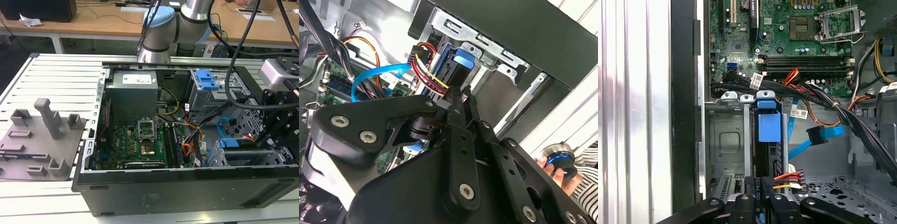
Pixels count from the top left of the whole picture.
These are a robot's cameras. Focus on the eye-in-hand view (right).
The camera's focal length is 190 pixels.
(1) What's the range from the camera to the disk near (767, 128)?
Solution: 6.8 inches.
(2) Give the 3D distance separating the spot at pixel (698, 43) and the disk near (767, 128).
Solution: 3.9 inches.
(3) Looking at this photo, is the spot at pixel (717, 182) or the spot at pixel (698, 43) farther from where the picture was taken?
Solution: The spot at pixel (717, 182).
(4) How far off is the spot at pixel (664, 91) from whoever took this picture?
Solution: 13.1 inches.
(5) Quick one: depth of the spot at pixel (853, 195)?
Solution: 10.4 inches.
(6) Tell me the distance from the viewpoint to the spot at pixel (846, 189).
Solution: 11.3 inches.
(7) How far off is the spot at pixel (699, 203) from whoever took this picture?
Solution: 4.1 inches.
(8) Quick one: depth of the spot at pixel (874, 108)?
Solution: 10.3 inches.
